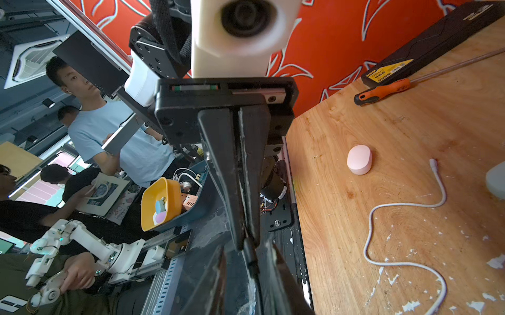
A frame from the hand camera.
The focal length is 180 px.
For the wooden table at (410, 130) versus the black box, closer to the camera is the wooden table.
Measured along its longest side, the headset is about 6.1 cm.
The headset at (359, 159) lies at a distance from the wooden table of about 11.1 cm.
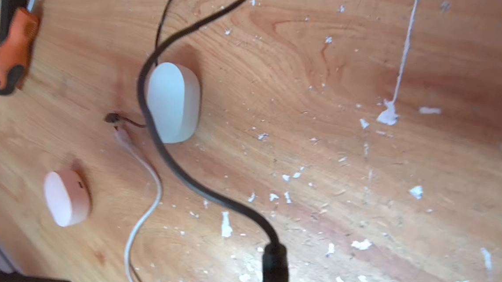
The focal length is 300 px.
For the pinkish case at (67, 197) versus the white oval headset case at (172, 100), closer to the camera is the white oval headset case.
The pinkish case at (67, 197) lies at a distance from the white oval headset case at (172, 100) of about 17.3 cm.
